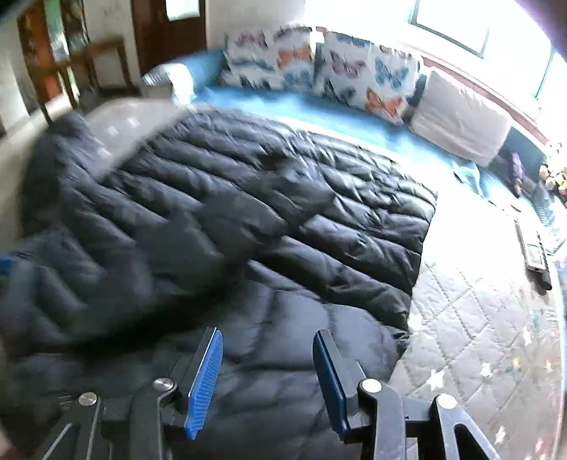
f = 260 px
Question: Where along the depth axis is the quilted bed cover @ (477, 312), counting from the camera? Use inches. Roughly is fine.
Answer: 10 inches, roughly.

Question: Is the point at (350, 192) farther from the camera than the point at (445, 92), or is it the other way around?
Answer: My answer is the point at (445, 92).

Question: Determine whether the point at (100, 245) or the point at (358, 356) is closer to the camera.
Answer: Looks like the point at (358, 356).

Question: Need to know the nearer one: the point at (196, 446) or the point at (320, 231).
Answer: The point at (196, 446) is nearer.

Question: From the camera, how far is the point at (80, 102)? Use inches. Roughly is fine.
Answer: 68 inches or so.

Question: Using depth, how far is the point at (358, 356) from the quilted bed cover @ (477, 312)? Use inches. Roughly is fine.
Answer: I get 8 inches.

